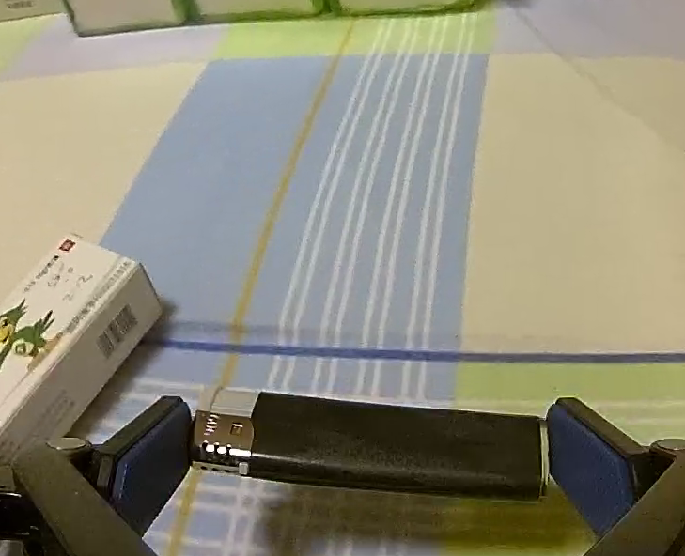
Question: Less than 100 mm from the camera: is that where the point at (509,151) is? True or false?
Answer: False.

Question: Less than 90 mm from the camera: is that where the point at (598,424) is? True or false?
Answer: False.

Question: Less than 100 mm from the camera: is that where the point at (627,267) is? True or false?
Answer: False.

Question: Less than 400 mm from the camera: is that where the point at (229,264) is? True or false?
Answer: True.

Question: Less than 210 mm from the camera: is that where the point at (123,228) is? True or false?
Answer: False.

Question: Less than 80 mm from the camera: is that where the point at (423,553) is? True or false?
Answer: False.

